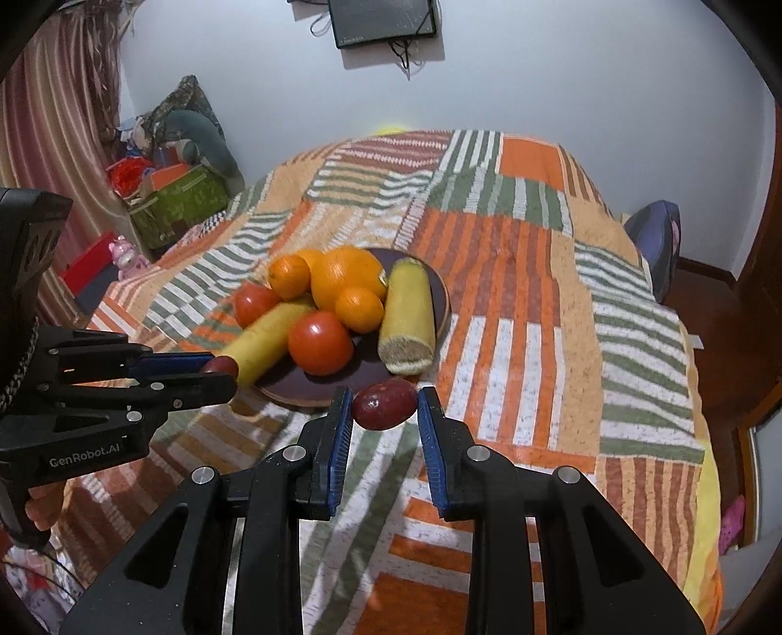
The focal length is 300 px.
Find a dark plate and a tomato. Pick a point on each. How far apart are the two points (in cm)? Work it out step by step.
Dark plate: at (286, 384), depth ≈ 22.8 cm
Tomato: at (318, 342), depth ≈ 20.8 cm
Difference in the image plane ≈ 4.7 cm
Depth difference = 22.8 - 20.8 = 2.0 cm
Total distance = √(difference in the image plane² + depth difference²) = √(4.7² + 2.0²) = 5.1 cm
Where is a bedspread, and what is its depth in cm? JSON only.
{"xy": [563, 362], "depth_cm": 19.3}
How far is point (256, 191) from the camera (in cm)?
53.1
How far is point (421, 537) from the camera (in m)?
0.136
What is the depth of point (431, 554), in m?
0.127
